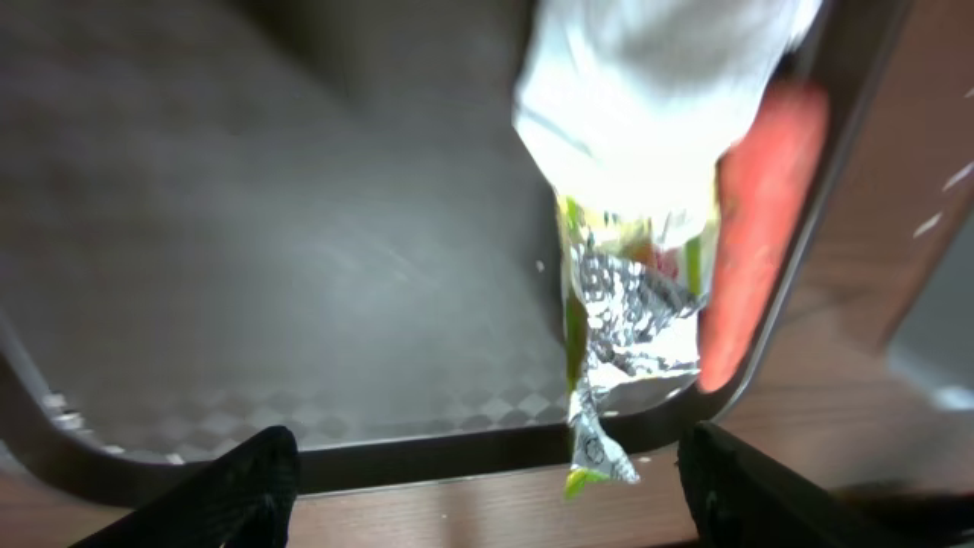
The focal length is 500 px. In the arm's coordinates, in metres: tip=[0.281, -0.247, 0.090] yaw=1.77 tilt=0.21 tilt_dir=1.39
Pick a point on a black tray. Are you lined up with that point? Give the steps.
Black tray: at (279, 261)
Where the gripper would land: (436, 236)
Error right in the picture ≈ -0.054 m
Error up in the picture ≈ -0.006 m
Picture right, in the arm's axes = (cos(yaw), sin(yaw)) = (cos(1.77), sin(1.77)) = (-0.198, 0.980)
Picture up, in the arm's axes = (-sin(yaw), cos(yaw)) = (-0.980, -0.198)
Move = error right × picture right + error up × picture up = -0.054 × (-0.198, 0.980) + (-0.006) × (-0.980, -0.198) = (0.017, -0.052) m
New position = tip + move = (0.281, -0.247) + (0.017, -0.052) = (0.298, -0.299) m
Length of the move = √(0.017² + (-0.052)²) = 0.055 m
Lined up (within 0.02 m)? 0.055 ≥ 0.02, so no
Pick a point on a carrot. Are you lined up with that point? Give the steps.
Carrot: at (769, 165)
Where the gripper would land: (436, 236)
Error right in the picture ≈ 0.100 m
Error up in the picture ≈ 0.030 m
Picture right, in the arm's axes = (cos(yaw), sin(yaw)) = (cos(1.77), sin(1.77)) = (-0.198, 0.980)
Picture up, in the arm's axes = (-sin(yaw), cos(yaw)) = (-0.980, -0.198)
Move = error right × picture right + error up × picture up = 0.100 × (-0.198, 0.980) + 0.030 × (-0.980, -0.198) = (-0.049, 0.092) m
New position = tip + move = (0.281, -0.247) + (-0.049, 0.092) = (0.232, -0.155) m
Length of the move = √((-0.049)² + 0.092²) = 0.104 m
Lined up (within 0.02 m)? 0.104 ≥ 0.02, so no
